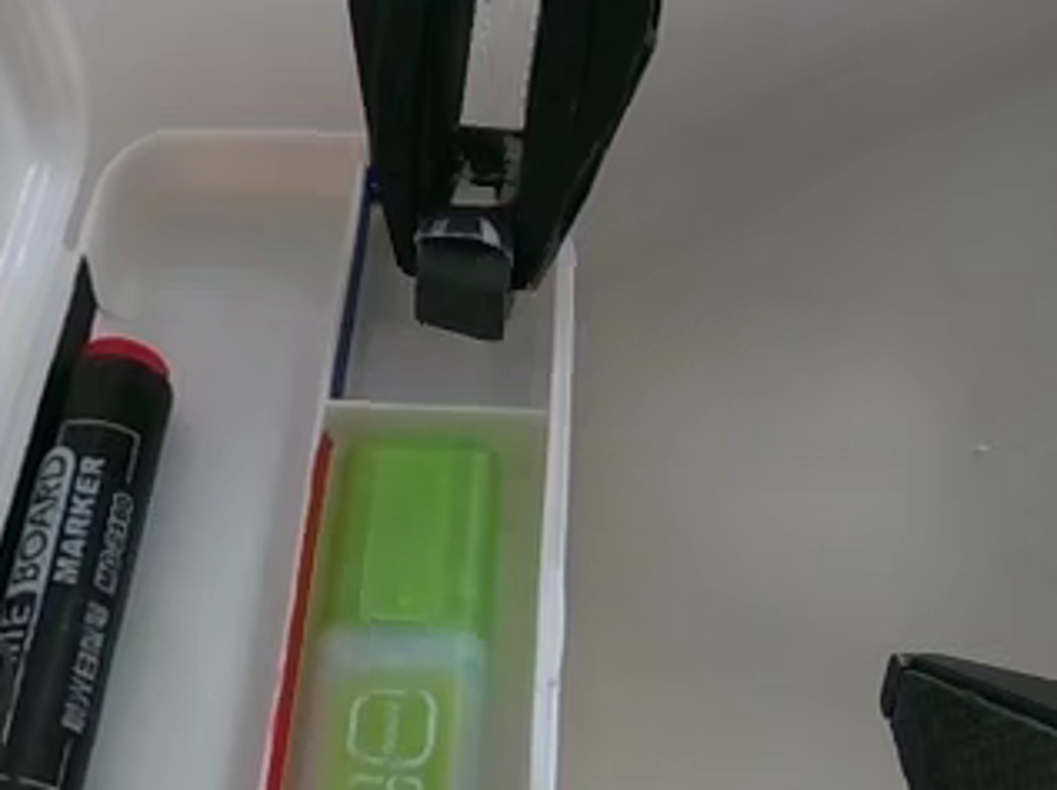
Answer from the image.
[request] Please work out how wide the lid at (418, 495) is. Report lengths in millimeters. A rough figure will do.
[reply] 23 millimetres.
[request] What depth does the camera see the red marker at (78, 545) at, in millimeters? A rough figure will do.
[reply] 189 millimetres.
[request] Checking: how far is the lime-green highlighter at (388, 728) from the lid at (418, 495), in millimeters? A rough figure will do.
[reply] 37 millimetres.
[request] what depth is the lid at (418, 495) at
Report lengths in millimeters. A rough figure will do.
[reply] 197 millimetres.
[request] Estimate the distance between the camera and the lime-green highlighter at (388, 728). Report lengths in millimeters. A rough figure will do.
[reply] 182 millimetres.
